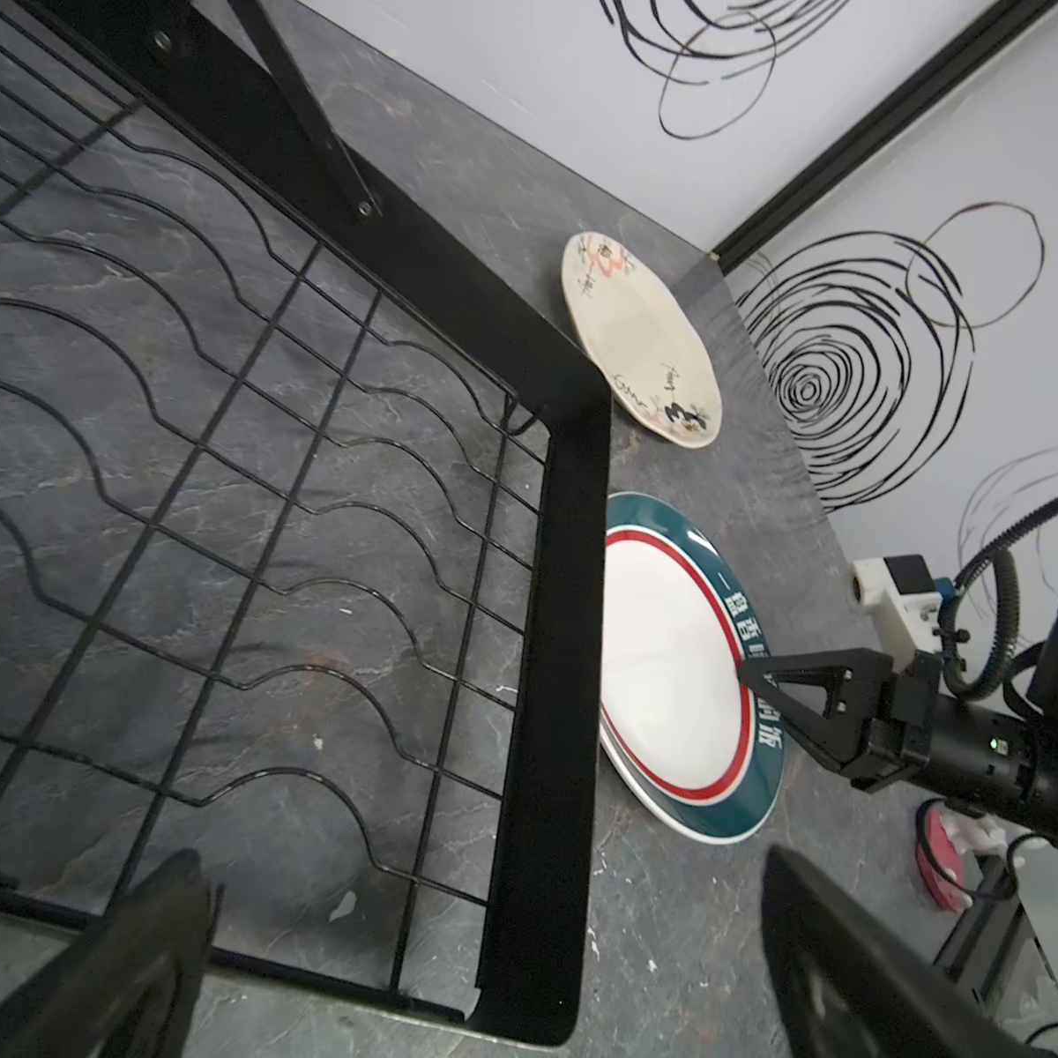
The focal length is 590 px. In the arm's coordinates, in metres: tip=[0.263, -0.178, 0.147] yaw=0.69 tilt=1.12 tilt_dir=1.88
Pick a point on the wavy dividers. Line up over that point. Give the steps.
Wavy dividers: at (92, 463)
Where the gripper would land: (219, 894)
Offset right in the image ~ -0.072 m
Offset up in the image ~ 0.123 m
Image right, in the arm's axes = (cos(yaw), sin(yaw)) = (cos(0.69), sin(0.69)) = (0.771, 0.637)
Image up, in the arm's axes = (-sin(yaw), cos(yaw)) = (-0.637, 0.771)
Move = offset right * image right + offset up * image up = -0.072 * (0.771, 0.637) + 0.123 * (-0.637, 0.771) = (-0.134, 0.049) m
Goal = tip + move = (0.263, -0.178) + (-0.134, 0.049) = (0.129, -0.129) m
Distance to move = sqrt((-0.134)**2 + 0.049**2) = 0.143 m
Lined up before the move (within 0.02 m)? 0.143 >= 0.02, so no
